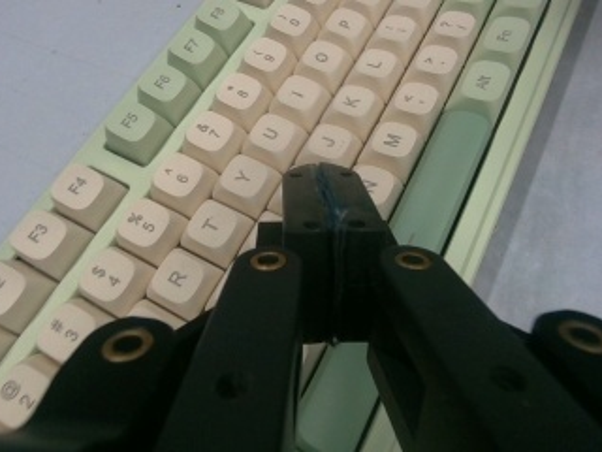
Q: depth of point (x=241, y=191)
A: about 130 mm
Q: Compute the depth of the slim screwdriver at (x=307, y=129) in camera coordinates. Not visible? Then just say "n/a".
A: n/a
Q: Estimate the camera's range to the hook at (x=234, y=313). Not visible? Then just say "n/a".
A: n/a
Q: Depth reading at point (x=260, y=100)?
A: about 144 mm
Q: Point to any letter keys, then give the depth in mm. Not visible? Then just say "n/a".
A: (x=264, y=142), 137 mm
